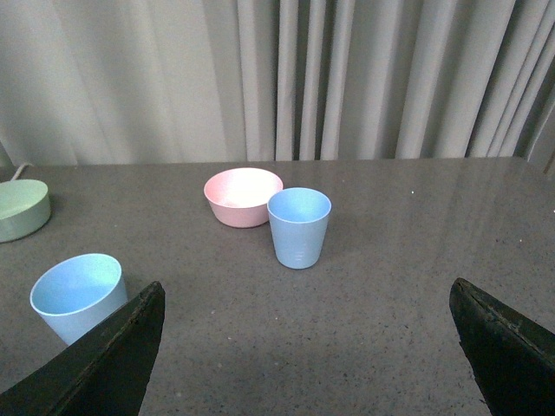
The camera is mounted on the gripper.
Right now, the cup at <297, 210> is 357 millimetres from the gripper tips.
